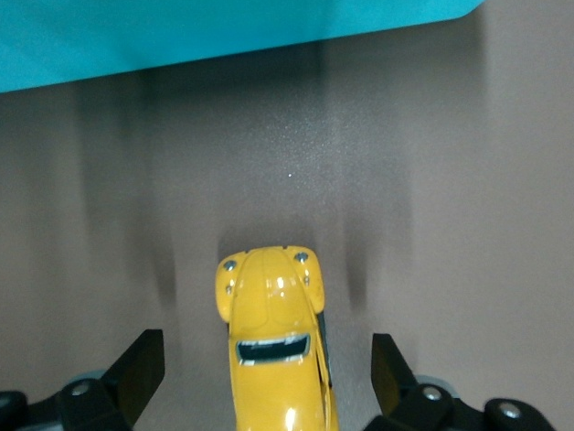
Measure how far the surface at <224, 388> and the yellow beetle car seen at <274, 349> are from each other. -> 5.9cm
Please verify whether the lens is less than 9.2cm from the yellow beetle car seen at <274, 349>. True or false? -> false
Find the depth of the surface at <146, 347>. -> 13.3cm
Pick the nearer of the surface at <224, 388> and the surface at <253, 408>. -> the surface at <253, 408>
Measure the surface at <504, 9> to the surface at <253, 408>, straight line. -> 20.8cm
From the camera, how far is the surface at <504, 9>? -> 16.4cm
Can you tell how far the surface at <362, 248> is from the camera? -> 17.1cm
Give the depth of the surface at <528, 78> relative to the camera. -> 16.6cm
